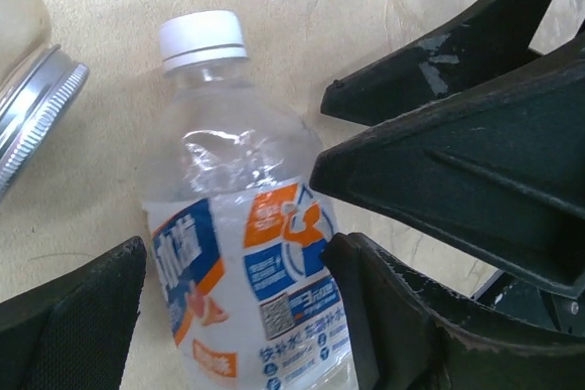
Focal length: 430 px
How long do you think the white cap is?
Options: 2 inches | 1 inch
-> 1 inch
